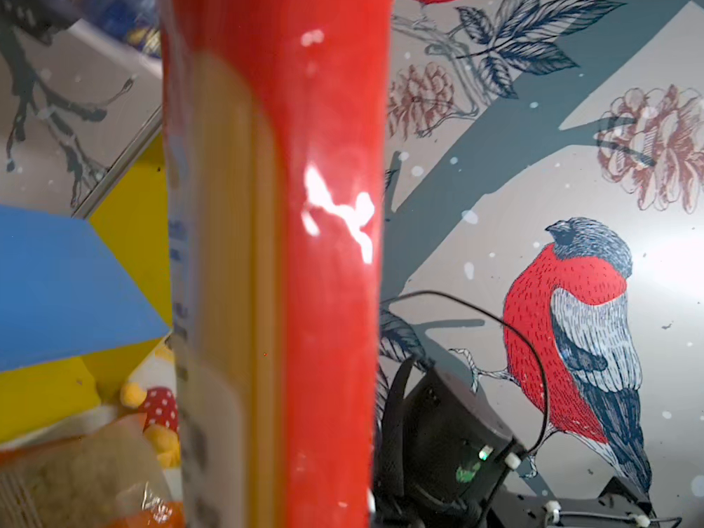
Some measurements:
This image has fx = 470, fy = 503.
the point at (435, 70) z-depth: 30.5 in
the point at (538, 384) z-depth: 29.8 in
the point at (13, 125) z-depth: 24.0 in
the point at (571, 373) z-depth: 29.5 in
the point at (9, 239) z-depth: 17.7 in
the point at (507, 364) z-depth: 30.0 in
